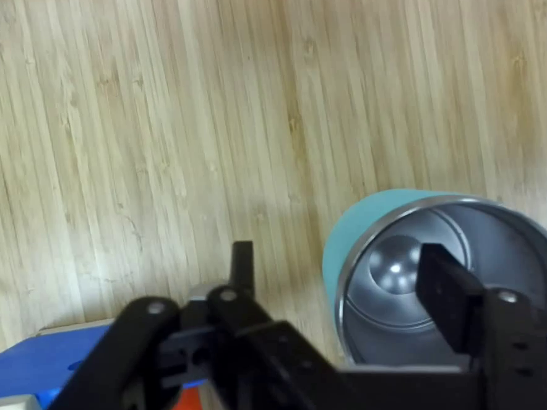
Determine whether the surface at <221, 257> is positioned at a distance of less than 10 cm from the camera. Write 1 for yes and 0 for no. 0
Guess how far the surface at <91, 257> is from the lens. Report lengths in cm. around 30.2 cm
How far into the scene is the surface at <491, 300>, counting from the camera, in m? around 0.122 m
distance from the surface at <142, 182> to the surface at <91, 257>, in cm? around 6.2 cm
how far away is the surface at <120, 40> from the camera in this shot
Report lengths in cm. around 29.2 cm
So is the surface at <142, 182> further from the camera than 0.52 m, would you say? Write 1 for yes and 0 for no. 0
